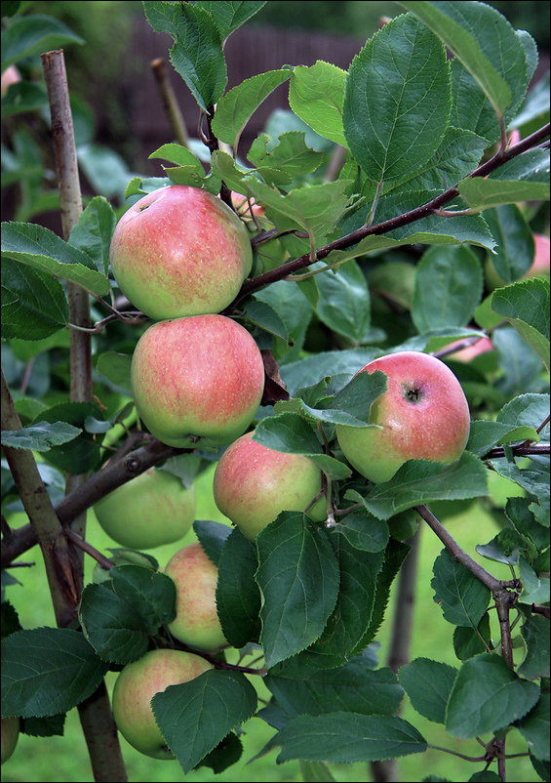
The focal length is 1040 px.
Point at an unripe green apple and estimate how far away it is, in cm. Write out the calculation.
Position in the image: (179, 253)
Endpoints: (109, 256), (251, 251)
Size in pixels = √((251 - 109)² + (256 - 251)²) = 142 px
True size ≈ 7.4 cm
Distance = focal length × true size / size in pixels = 1040 × 7.4 / 142 = 54.2 cm
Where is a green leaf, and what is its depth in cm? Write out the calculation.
Position in the image: (397, 100)
Endpoints: (383, 180), (411, 16)
Size in pixels = √((411 - 383)² + (180 - 16)²) = 166 px
True size ≈ 8.4 cm
Distance = focal length × true size / size in pixels = 1040 × 8.4 / 166 = 52.6 cm
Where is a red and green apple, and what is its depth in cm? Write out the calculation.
Position in the image: (409, 417)
Endpoints: (358, 472), (452, 372)
Size in pixels = √((452 - 358)² + (472 - 372)²) = 137 px
True size ≈ 7.0 cm
Distance = focal length × true size / size in pixels = 1040 × 7.0 / 137 = 53.1 cm
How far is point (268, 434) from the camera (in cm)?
49.3
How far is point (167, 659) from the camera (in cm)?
62.0
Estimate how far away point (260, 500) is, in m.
0.550
